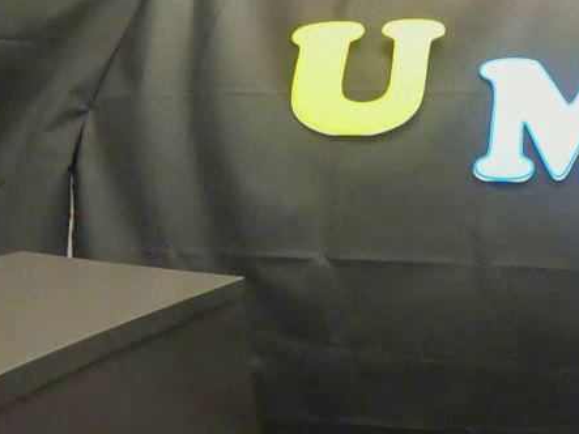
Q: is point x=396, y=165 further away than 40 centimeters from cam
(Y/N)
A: Y
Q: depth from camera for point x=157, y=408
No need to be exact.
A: About 24 centimeters.
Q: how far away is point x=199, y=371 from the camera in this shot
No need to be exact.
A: 29 centimeters, roughly.
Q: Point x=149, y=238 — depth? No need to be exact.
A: It's 87 centimeters away.
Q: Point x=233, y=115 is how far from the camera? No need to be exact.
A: I'd say 88 centimeters.
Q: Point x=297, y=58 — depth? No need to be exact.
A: Roughly 88 centimeters from the viewpoint.
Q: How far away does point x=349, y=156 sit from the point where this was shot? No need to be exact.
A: Point x=349, y=156 sits about 83 centimeters away.
